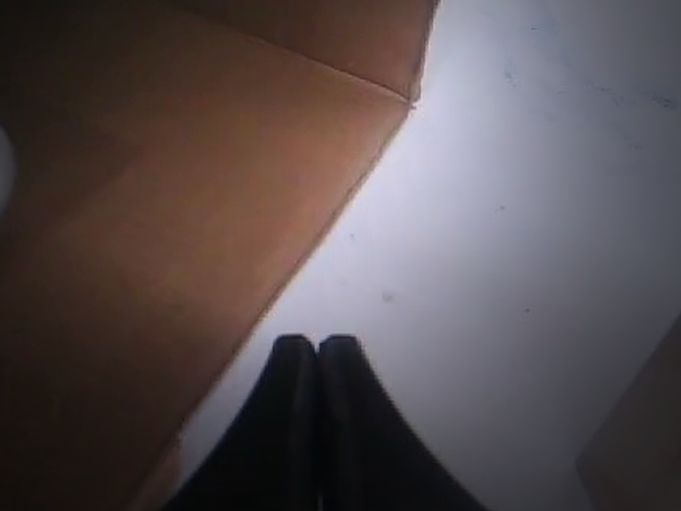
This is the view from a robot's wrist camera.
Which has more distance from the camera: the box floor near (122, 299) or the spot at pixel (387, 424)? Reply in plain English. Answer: The box floor near (122, 299) is the farther one.
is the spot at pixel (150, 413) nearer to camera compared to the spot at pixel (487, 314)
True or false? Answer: true
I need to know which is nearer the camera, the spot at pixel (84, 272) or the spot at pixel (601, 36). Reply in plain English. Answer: The spot at pixel (84, 272) is the nearer one.
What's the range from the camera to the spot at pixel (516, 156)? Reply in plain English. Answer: About 23.4 centimetres from the camera.
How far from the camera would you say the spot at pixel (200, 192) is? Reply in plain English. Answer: Looks like 19.5 centimetres.
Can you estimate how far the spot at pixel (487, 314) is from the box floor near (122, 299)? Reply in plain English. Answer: Somewhere around 8.5 centimetres.
